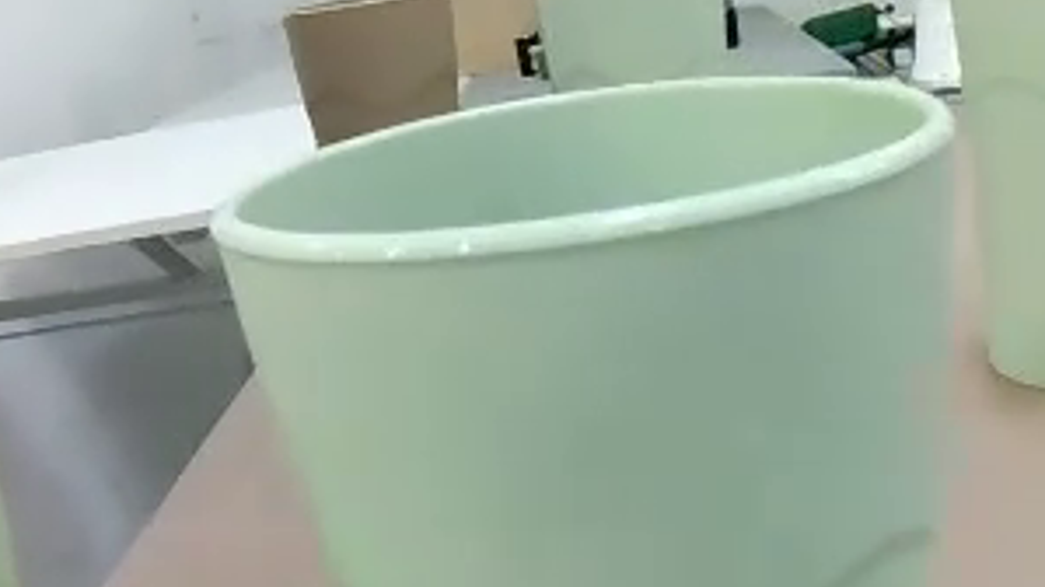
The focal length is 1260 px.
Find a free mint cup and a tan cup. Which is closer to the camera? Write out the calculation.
Free mint cup: pixel (599, 347), depth: about 11.6 cm
Tan cup: pixel (375, 57), depth: about 60.1 cm
Compare the depths: 11.6 < 60.1
Closer to the camera: free mint cup
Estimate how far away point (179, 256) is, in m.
1.200
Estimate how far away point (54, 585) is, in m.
2.125
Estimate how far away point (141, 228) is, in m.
1.036
